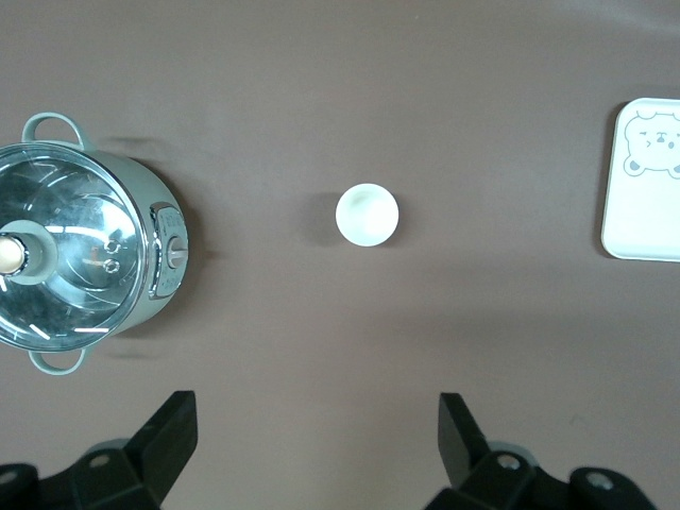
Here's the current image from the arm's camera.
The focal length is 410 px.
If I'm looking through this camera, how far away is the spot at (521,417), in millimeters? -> 620 millimeters
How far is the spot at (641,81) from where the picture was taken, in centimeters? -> 56.4 centimeters
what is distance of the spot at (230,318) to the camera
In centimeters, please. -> 61.0 centimeters
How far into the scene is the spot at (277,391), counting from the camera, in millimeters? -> 621 millimeters
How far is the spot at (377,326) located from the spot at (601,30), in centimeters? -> 51.4 centimeters
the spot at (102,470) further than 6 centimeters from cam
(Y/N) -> Y
